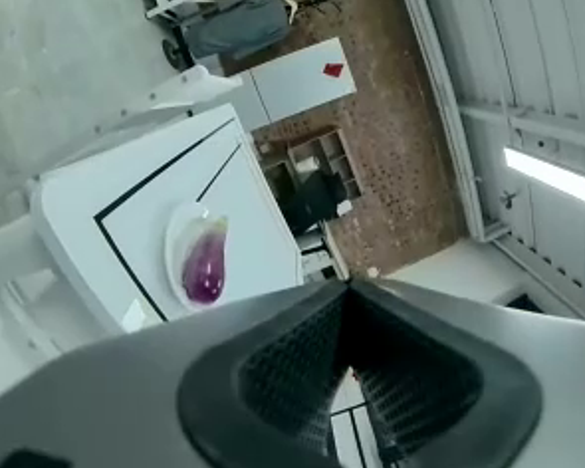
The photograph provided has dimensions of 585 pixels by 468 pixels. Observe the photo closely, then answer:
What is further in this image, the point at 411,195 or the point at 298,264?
the point at 411,195

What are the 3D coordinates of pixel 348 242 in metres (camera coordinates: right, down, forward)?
(0.693, 0.127, 3.821)

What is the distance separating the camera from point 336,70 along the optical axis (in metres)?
2.325

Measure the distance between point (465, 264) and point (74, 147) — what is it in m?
4.109

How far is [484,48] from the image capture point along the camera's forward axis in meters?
2.138

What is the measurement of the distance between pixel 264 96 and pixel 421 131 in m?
1.972

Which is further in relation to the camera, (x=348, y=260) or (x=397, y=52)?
(x=348, y=260)

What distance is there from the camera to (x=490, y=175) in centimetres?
317.2

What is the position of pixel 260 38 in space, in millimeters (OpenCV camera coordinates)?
(-339, -1692, 2280)

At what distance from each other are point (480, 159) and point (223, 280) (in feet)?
12.517

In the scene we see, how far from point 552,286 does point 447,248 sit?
1.515m

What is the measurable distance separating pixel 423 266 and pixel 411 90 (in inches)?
92.28

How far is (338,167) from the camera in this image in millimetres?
3288

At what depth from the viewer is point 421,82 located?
2.925m

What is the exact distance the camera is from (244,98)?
8.010ft

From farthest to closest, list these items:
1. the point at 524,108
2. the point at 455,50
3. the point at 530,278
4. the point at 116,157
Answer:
1. the point at 530,278
2. the point at 455,50
3. the point at 524,108
4. the point at 116,157

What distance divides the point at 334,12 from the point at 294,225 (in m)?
2.270

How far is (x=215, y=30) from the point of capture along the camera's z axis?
2.196 metres

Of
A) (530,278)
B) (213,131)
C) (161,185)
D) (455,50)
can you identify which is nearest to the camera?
(161,185)

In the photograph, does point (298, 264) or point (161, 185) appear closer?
point (161, 185)

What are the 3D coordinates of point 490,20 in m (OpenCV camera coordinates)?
(1.721, -1.771, 1.780)

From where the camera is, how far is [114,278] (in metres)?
0.285

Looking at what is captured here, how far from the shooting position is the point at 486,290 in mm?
3241
